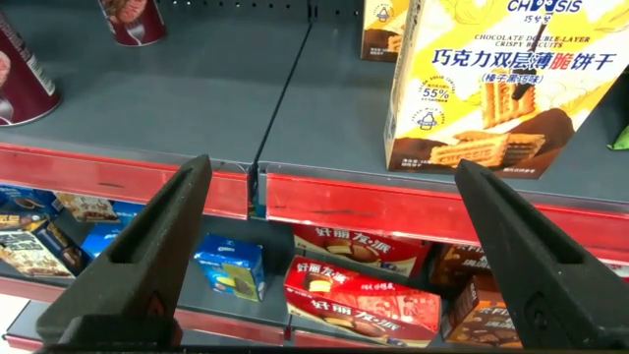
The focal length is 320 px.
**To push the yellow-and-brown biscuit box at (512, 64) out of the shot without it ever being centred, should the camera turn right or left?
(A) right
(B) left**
B

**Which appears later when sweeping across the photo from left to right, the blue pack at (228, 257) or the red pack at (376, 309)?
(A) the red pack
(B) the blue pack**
A

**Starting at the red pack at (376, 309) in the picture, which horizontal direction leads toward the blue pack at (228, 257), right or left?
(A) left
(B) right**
A

